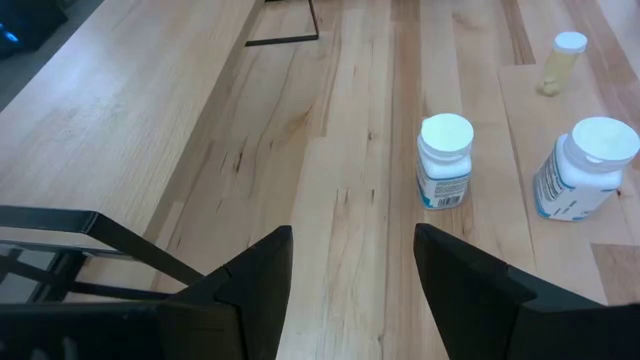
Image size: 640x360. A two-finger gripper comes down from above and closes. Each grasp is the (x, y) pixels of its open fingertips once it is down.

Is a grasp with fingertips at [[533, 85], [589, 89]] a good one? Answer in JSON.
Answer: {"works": false, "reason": "misses"}

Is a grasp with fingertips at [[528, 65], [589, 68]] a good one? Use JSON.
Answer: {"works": true}

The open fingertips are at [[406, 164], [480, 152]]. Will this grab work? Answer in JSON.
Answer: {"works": true}

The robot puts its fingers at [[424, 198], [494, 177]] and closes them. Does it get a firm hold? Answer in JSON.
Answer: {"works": false, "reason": "slips"}

